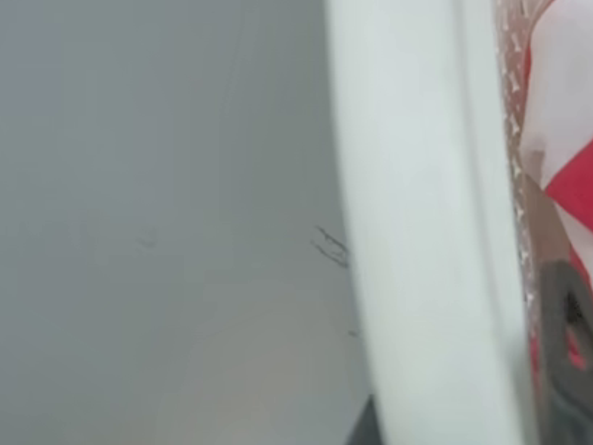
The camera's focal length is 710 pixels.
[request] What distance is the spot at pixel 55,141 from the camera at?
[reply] 26 cm
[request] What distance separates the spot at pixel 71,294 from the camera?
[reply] 25 cm
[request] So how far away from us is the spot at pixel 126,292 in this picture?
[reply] 25 cm
